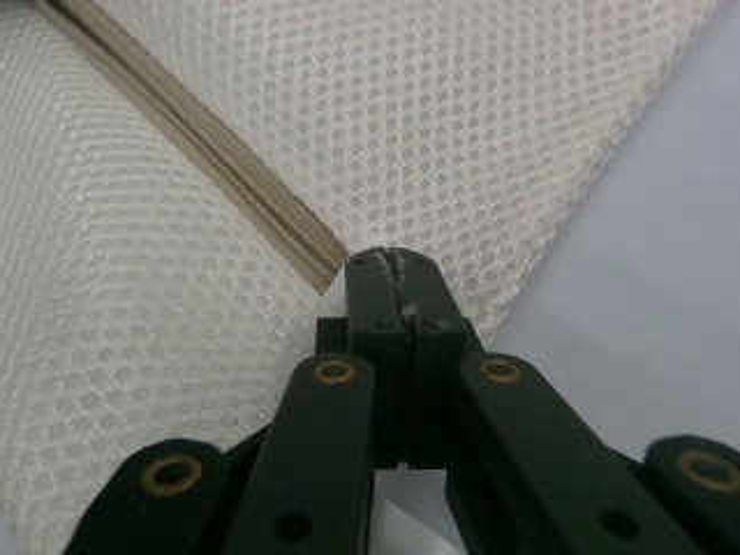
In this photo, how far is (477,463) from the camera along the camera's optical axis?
0.220 feet

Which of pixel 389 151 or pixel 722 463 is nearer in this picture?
pixel 722 463

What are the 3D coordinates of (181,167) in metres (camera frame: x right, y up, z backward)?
(-0.043, 0.025, -0.113)

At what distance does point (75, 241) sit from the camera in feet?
0.335

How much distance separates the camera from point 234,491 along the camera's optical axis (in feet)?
0.186

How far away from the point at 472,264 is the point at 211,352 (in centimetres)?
5.3

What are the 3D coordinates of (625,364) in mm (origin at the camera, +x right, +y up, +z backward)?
(53, -18, -105)

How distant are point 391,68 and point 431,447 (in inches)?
3.31

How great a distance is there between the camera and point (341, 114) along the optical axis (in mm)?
112

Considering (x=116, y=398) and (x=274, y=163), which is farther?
(x=274, y=163)

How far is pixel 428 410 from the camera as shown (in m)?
0.076

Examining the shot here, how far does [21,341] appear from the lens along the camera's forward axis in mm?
95

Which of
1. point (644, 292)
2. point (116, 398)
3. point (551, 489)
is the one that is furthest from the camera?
point (644, 292)

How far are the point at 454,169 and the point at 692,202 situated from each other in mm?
57

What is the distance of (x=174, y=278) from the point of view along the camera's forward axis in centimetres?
9.8

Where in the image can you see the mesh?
[100,290]

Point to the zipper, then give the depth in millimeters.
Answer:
[216,151], 116 millimeters

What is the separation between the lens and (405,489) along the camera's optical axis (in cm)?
8.6

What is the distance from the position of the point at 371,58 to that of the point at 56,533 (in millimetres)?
113
